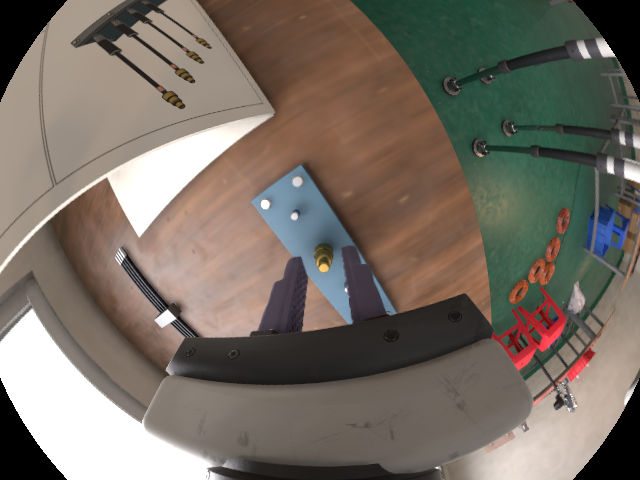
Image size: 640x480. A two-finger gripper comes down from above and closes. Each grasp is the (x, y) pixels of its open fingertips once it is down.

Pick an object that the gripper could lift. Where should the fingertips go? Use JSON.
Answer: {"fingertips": [[158, 303], [179, 324]]}

